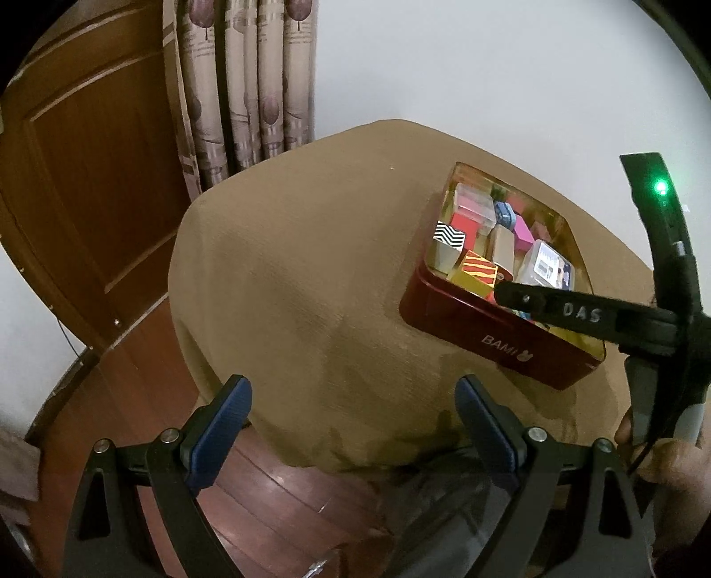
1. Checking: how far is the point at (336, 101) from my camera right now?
26.0in
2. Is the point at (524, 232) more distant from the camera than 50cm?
nope
